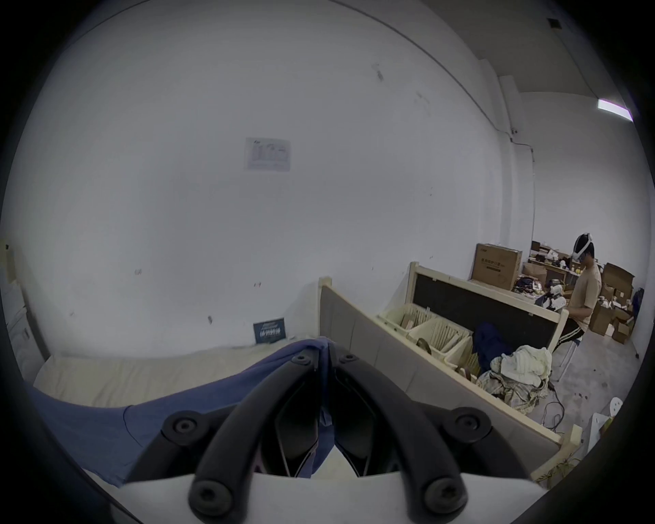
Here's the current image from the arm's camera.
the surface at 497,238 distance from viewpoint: 247.8 cm
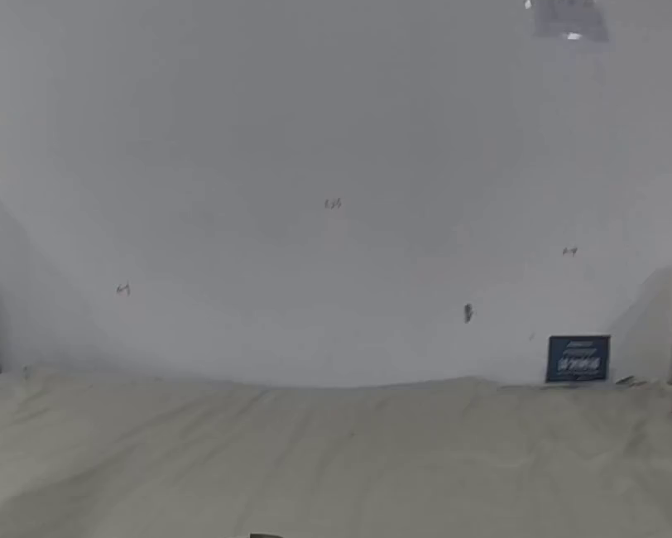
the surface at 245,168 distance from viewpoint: 123.4 cm
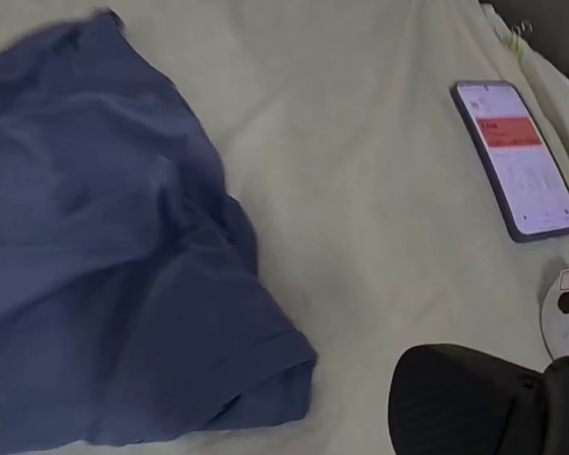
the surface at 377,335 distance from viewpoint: 25.5 cm
